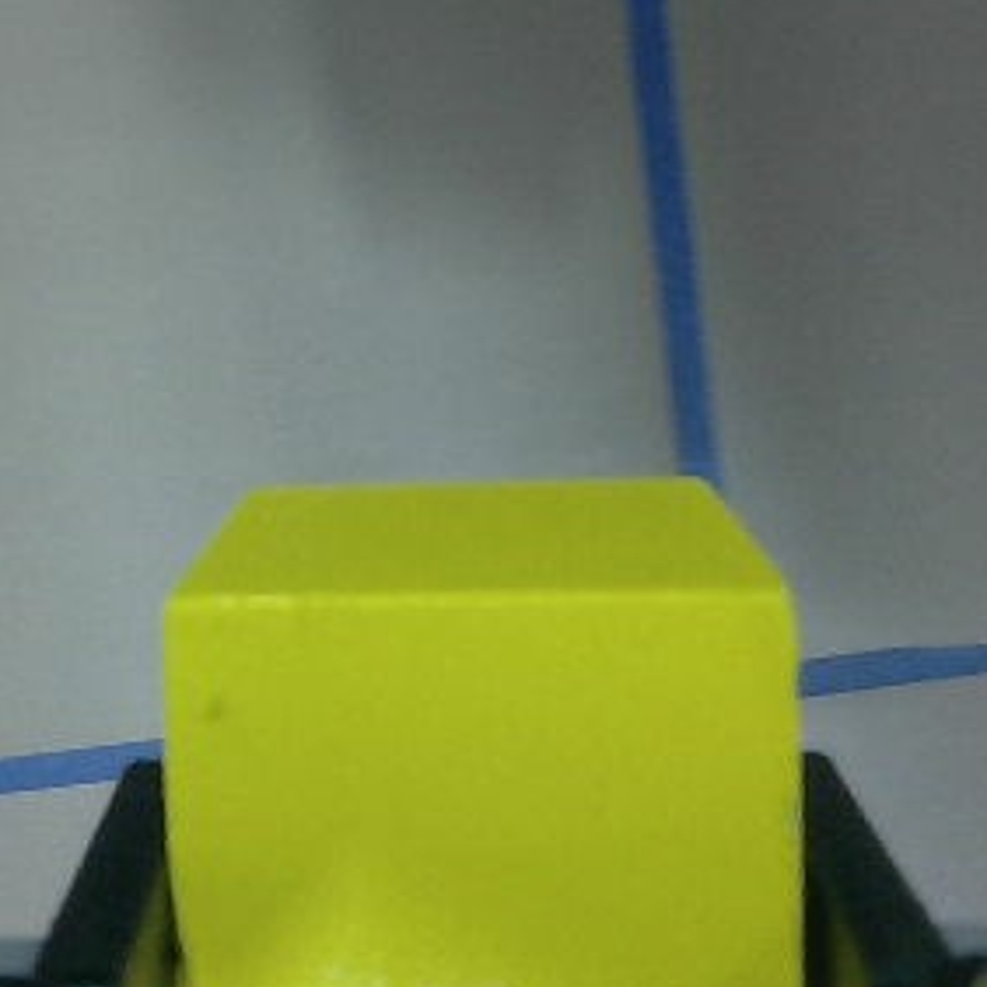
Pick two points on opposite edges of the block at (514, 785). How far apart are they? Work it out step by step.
True size ≈ 5.0 cm
Edges: (169, 785), (796, 785)
Size in the image = 796 - 169 = 627 px
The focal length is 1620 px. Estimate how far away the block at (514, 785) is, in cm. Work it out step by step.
Distance from the camera = focal length * true size / size in the image = 1620 * 5.0 / 627 = 12.9 cm
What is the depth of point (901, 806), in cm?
41.7
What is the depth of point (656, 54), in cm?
39.3
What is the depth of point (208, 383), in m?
0.413
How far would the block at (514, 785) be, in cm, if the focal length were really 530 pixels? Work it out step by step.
Distance from the camera = focal length * true size / size in the image = 530 * 5.0 / 627 = 4.2 cm
